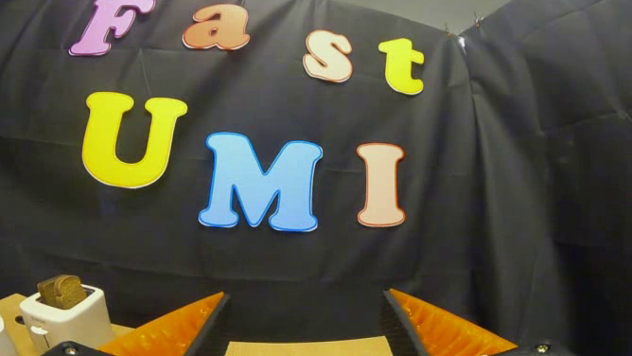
the spot at pixel (465, 86) depth value ... 110.3cm.
closer to viewer the spot at pixel (365, 57) vs the spot at pixel (212, 27) ... The spot at pixel (212, 27).
estimated depth of the spot at pixel (338, 282) ... 85.1cm.
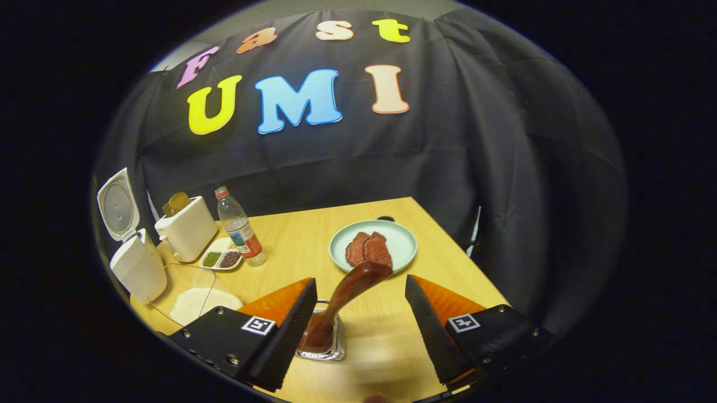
the wooden table at (313, 252) depth value ... 41.9cm.
closer to viewer the spot at pixel (286, 242) vs the spot at pixel (276, 173) ... The spot at pixel (286, 242).
estimated depth of the spot at pixel (381, 161) ... 69.0cm.
